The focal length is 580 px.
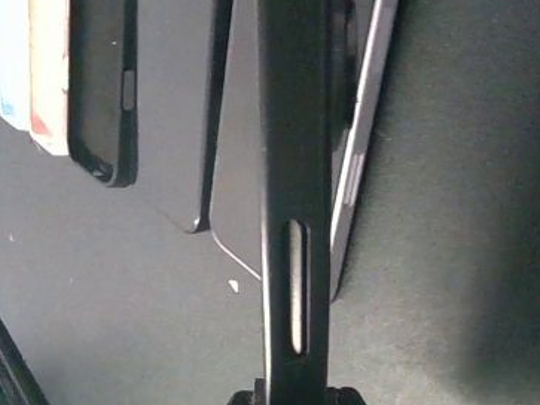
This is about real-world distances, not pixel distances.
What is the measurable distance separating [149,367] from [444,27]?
0.246 m

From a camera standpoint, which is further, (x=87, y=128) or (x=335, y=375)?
(x=87, y=128)

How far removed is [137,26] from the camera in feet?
0.913

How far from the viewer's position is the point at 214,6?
0.223 metres

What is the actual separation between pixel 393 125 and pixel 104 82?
0.669 ft

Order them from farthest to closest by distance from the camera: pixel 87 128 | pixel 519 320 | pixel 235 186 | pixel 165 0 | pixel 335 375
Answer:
1. pixel 87 128
2. pixel 165 0
3. pixel 235 186
4. pixel 335 375
5. pixel 519 320

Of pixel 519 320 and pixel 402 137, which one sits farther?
pixel 402 137

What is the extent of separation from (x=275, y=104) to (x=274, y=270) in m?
0.020

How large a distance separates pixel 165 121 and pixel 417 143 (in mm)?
136

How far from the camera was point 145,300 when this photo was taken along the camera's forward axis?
0.317 m

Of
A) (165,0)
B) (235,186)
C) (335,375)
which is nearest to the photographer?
(335,375)

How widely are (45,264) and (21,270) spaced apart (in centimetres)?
7.9

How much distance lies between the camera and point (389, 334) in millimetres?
177

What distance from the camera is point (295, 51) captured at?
6.3 cm

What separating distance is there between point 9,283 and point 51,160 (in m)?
0.209

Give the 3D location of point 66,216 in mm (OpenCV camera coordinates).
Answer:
(-143, 10, 410)

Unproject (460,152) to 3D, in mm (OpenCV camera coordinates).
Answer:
(50, -13, 151)

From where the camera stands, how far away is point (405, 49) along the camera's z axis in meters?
0.161

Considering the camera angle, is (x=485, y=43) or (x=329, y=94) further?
(x=485, y=43)

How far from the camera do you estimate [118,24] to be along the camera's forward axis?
11.82 inches

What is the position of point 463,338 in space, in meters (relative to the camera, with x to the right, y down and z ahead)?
(0.052, 0.037, 0.155)

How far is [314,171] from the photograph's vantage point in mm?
67

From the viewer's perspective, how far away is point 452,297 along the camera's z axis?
0.515 feet
